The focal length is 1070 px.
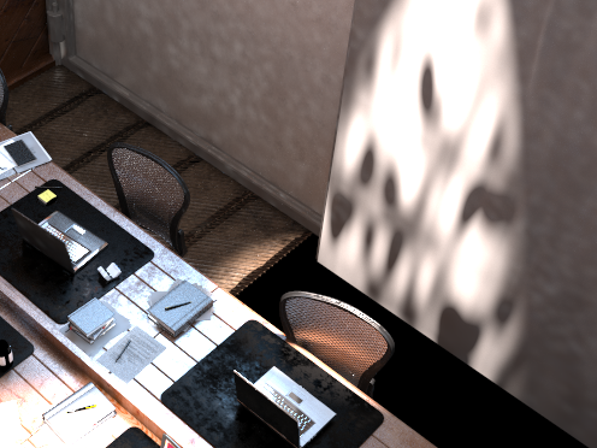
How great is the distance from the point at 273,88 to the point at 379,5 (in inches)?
59.1

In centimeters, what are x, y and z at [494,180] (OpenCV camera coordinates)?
(94, -22, 531)

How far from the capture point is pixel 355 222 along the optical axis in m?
6.19

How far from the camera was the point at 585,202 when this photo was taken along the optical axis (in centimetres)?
503

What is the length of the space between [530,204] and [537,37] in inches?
35.3

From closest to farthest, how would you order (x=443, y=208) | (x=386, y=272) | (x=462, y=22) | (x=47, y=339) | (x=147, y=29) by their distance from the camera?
(x=462, y=22) < (x=47, y=339) < (x=443, y=208) < (x=386, y=272) < (x=147, y=29)

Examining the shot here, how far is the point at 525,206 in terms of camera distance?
17.3 feet

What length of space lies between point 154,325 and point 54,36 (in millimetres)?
3142

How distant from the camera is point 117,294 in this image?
5511 mm

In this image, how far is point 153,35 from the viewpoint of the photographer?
7087 millimetres

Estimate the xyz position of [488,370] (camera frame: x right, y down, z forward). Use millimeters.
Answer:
(1035, 799, 6116)

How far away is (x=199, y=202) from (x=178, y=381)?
210 centimetres

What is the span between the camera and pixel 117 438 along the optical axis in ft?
16.1

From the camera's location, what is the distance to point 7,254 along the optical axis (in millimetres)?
5611

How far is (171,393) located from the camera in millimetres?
5121

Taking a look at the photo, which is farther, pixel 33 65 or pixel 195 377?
pixel 33 65

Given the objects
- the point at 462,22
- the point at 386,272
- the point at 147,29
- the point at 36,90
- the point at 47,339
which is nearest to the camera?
the point at 462,22

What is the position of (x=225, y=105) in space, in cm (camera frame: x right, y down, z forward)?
(-48, -78, 697)

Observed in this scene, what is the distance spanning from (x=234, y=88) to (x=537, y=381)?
255 cm

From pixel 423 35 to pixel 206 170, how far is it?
256cm

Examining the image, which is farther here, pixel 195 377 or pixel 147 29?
pixel 147 29

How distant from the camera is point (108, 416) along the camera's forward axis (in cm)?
499

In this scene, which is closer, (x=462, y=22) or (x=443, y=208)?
(x=462, y=22)
